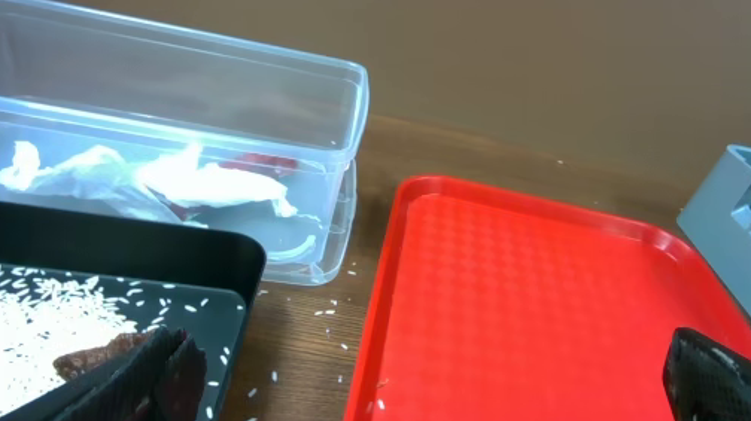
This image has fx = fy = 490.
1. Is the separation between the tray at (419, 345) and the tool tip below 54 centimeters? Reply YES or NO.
YES
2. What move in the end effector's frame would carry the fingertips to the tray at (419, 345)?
0.9 centimeters to the left, then 15.8 centimeters down, then 16.2 centimeters forward
